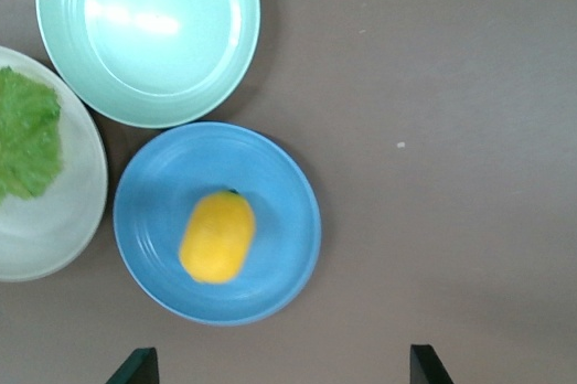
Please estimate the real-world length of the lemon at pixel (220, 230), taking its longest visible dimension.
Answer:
8.4 centimetres
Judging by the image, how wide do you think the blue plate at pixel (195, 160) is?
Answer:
19.8 centimetres
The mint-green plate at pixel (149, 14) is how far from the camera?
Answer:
37.8 centimetres
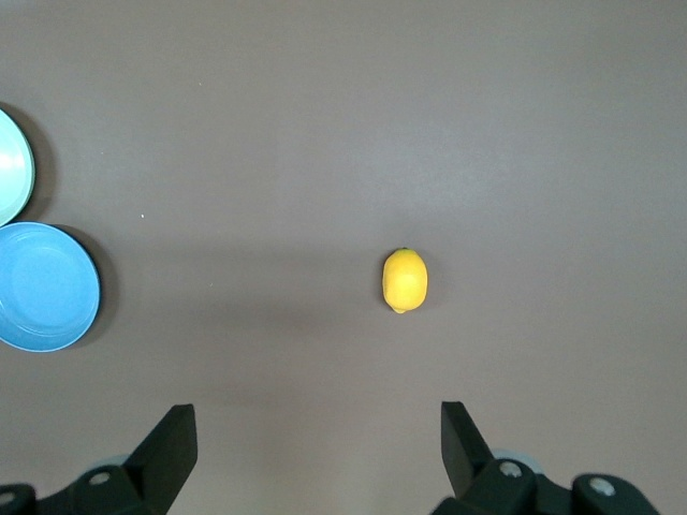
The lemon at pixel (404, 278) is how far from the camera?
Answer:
55.5 centimetres
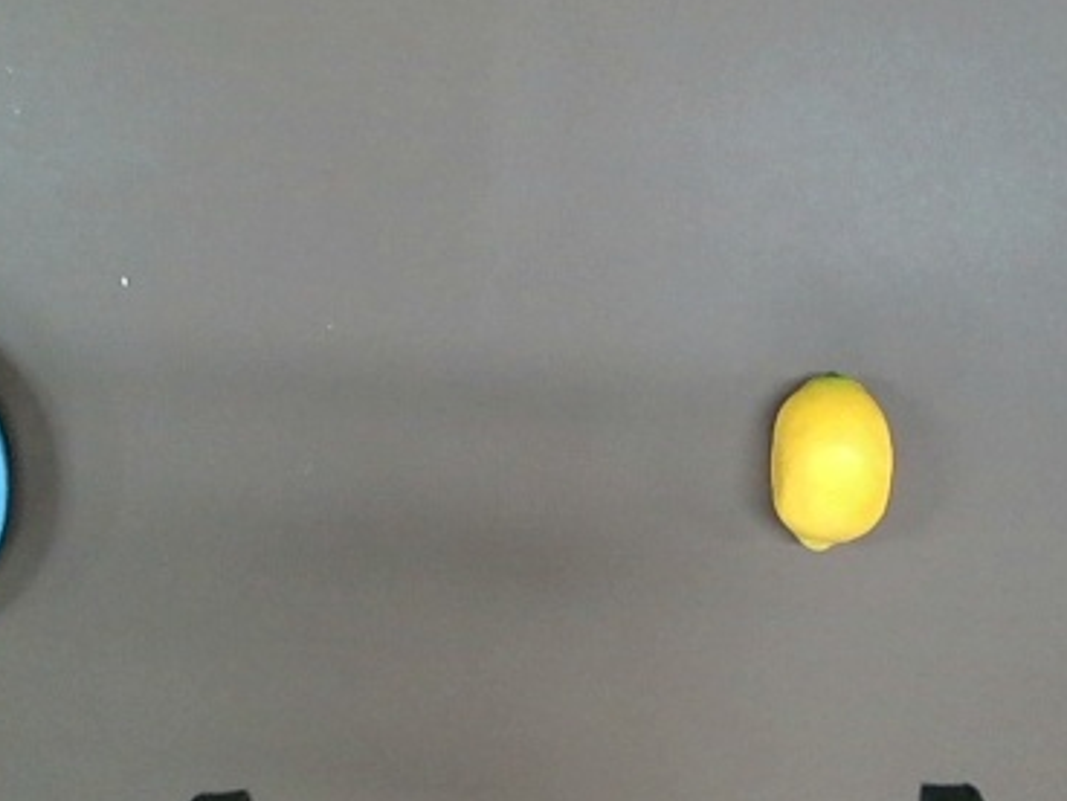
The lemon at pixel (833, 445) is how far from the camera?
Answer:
55.6 centimetres
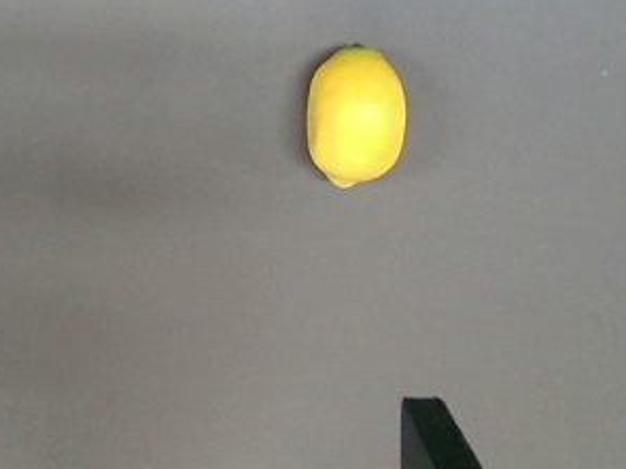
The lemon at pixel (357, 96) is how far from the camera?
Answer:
49.9 centimetres
